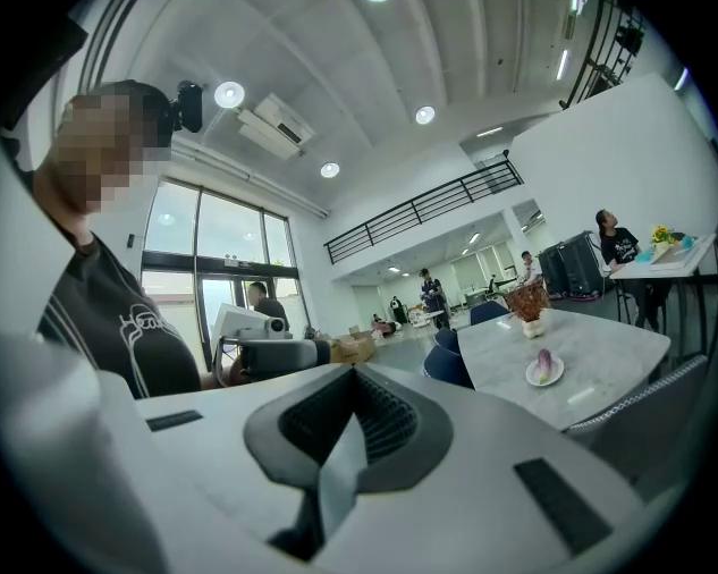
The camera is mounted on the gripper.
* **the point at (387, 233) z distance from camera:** 528 cm
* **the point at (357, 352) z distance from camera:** 399 cm
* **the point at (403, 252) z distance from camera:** 518 cm
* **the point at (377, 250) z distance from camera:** 540 cm
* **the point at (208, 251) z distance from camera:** 289 cm
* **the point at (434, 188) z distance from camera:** 446 cm
